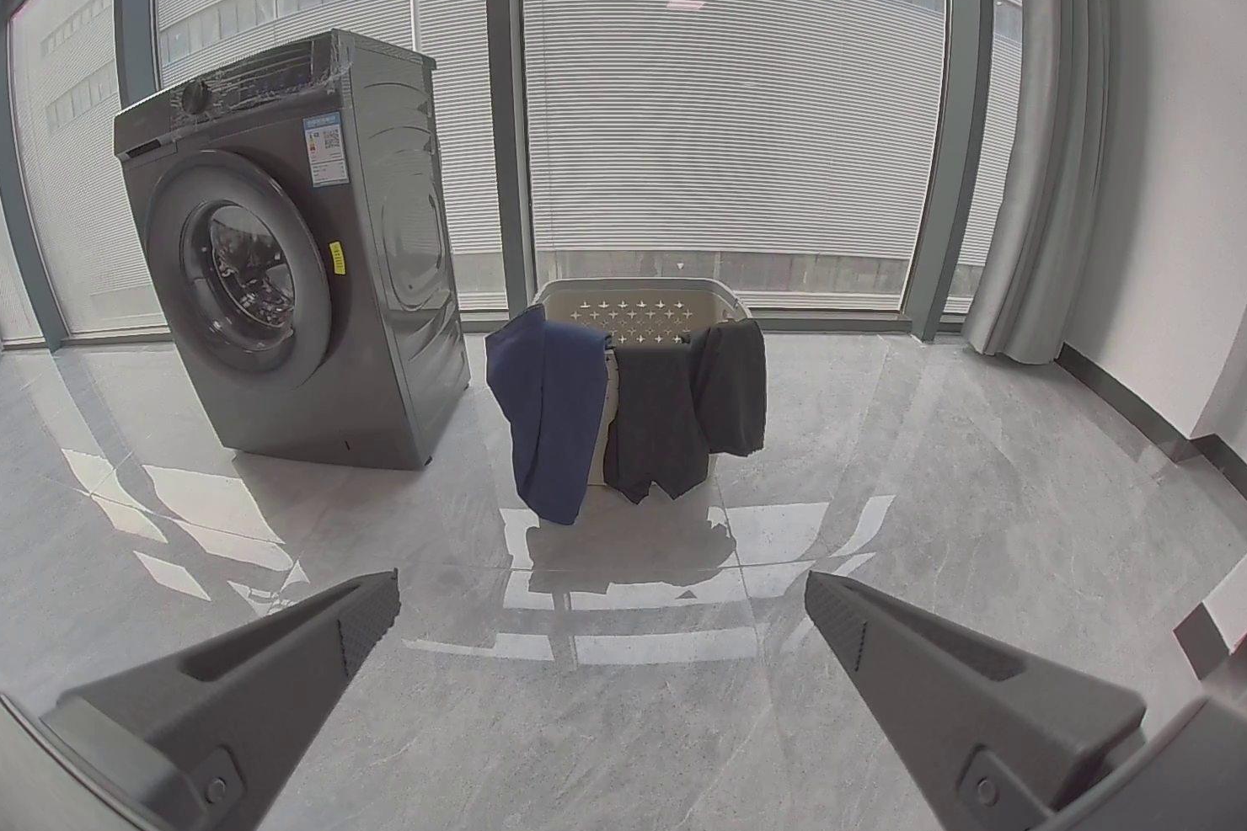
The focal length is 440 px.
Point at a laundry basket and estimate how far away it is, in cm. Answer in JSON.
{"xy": [637, 311], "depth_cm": 92.8}
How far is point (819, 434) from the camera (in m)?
0.976
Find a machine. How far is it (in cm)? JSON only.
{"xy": [283, 184], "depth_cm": 59.4}
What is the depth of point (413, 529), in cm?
76.0
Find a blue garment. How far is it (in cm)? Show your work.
Location: (548, 369)
Edges: (504, 413), (602, 416)
Span in pixels = √((602 − 504)² + (416 − 413)²) = 98 px
Physical span ≈ 15.7 cm
Distance = focal length × physical span / span in pixels = 440 × 15.7 / 98 = 70.5 cm
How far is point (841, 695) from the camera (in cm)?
46.4
